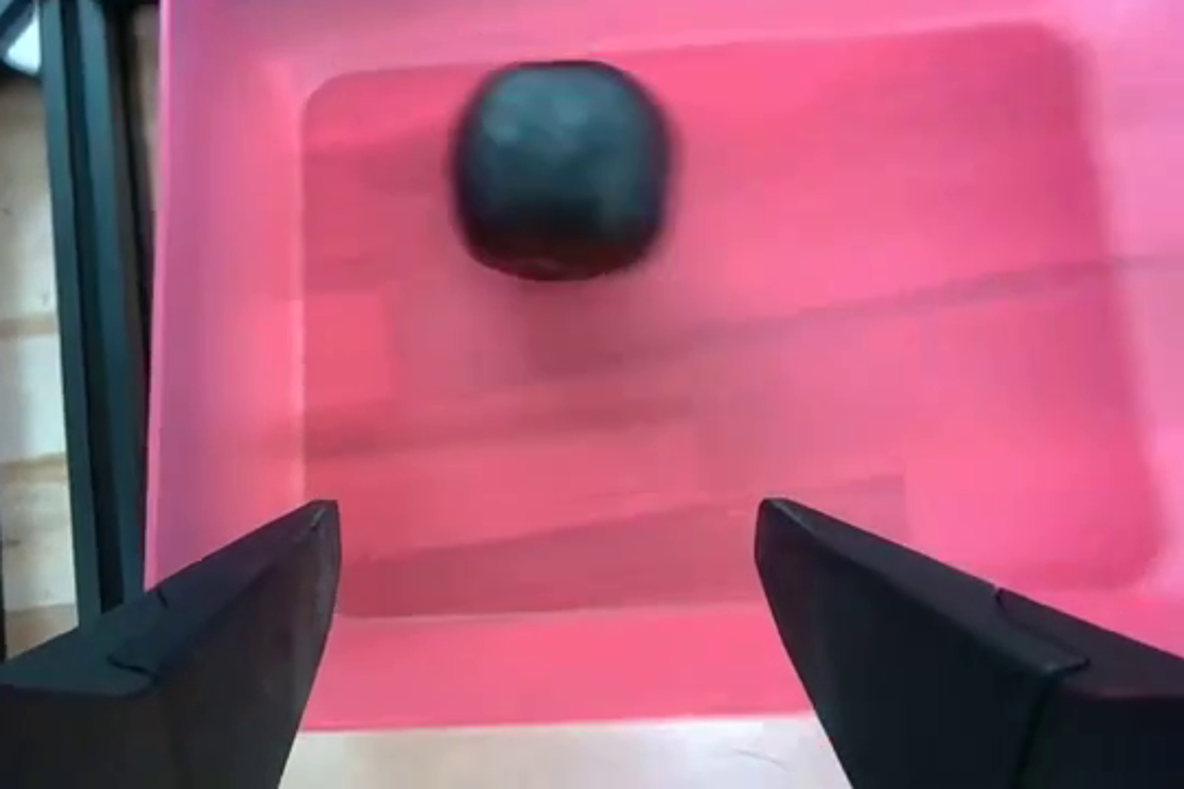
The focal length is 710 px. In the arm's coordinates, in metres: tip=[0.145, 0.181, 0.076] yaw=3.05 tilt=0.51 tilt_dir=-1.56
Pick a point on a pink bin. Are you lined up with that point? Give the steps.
Pink bin: at (702, 395)
Going straight down, the gripper lands at: (545, 520)
Gap right in the picture ≈ 0.044 m
Gap up in the picture ≈ 0.035 m
Picture right, in the arm's axes = (cos(yaw), sin(yaw)) = (cos(3.05), sin(3.05)) = (-0.996, 0.091)
Picture up, in the arm's axes = (-sin(yaw), cos(yaw)) = (-0.091, -0.996)
Move = gap right * picture right + gap up * picture up = 0.044 * (-0.996, 0.091) + 0.035 * (-0.091, -0.996) = (-0.047, -0.031) m
New position = tip + move = (0.145, 0.181) + (-0.047, -0.031) = (0.098, 0.150) m
Length of the move = sqrt((-0.047)^2 + (-0.031)^2) = 0.056 m
Lined up (within 0.02 m)? 0.056 >= 0.02, so no
